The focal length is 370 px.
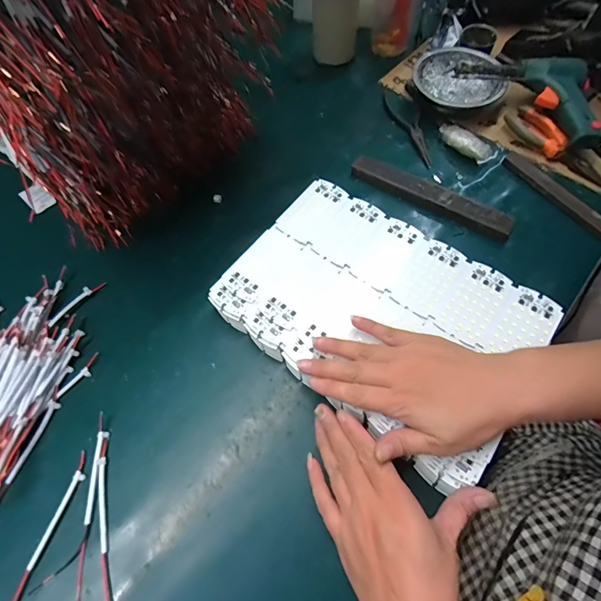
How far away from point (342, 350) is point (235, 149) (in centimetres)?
33.6

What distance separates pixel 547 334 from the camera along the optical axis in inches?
13.95

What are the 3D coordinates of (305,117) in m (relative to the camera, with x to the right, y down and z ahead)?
(0.007, -0.269, 0.547)

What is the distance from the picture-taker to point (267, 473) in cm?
33.6

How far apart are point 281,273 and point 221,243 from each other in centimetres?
10.5

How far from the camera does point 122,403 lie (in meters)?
0.367

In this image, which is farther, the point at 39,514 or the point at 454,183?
the point at 454,183

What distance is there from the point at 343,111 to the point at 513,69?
23.2 cm

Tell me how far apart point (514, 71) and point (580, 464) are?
0.497m

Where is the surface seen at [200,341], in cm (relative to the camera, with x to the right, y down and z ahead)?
(-10.6, 4.4, 39.7)

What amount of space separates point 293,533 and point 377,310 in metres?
0.213

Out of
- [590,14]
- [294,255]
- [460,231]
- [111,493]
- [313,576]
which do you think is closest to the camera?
[313,576]

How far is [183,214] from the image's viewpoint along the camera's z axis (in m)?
0.476

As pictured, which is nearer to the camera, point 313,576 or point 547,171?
point 313,576

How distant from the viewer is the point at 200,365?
385mm

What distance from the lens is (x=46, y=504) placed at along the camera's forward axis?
0.329 meters

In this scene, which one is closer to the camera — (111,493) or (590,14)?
(111,493)

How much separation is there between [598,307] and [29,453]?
77.4 centimetres

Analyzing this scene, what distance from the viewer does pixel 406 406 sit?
30.1cm

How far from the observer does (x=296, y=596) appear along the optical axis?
29.6 cm

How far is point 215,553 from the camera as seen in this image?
31.1 cm

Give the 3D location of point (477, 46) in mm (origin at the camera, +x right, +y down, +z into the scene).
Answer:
(262, -375, 549)

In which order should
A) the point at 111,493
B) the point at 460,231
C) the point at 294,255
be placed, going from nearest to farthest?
the point at 111,493 → the point at 294,255 → the point at 460,231
